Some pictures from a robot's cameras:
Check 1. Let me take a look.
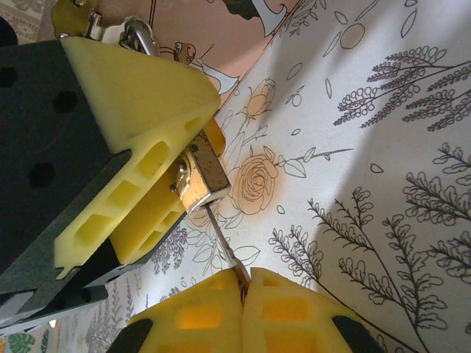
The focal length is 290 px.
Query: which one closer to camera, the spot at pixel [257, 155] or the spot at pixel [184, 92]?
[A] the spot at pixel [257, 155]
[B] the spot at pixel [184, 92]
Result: [B] the spot at pixel [184, 92]
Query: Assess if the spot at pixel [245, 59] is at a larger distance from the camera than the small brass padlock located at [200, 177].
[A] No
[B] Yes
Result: [B] Yes
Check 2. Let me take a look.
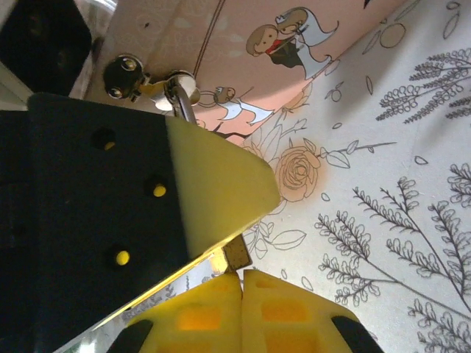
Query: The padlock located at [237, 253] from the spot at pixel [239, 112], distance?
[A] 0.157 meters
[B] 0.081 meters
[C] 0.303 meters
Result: [B] 0.081 meters
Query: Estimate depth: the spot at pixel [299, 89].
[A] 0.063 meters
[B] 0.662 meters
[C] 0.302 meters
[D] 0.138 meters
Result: [D] 0.138 meters
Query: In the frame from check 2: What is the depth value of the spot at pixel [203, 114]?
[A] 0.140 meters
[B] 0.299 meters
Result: [A] 0.140 meters
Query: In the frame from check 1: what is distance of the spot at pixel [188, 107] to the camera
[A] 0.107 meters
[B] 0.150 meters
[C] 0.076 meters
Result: [C] 0.076 meters
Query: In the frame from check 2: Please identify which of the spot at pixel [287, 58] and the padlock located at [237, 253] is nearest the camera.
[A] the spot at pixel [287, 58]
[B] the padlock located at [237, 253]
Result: [B] the padlock located at [237, 253]
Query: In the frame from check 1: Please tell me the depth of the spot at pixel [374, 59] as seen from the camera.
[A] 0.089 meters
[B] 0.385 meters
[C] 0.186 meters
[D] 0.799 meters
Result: [A] 0.089 meters
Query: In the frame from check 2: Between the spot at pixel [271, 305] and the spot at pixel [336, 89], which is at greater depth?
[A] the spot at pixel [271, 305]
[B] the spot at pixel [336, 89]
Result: [B] the spot at pixel [336, 89]
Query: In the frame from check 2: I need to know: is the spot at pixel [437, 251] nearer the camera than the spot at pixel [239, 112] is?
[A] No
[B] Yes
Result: [B] Yes
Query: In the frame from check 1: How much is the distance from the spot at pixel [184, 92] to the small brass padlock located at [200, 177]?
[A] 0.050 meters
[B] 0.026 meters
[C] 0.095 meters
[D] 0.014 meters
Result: [B] 0.026 meters
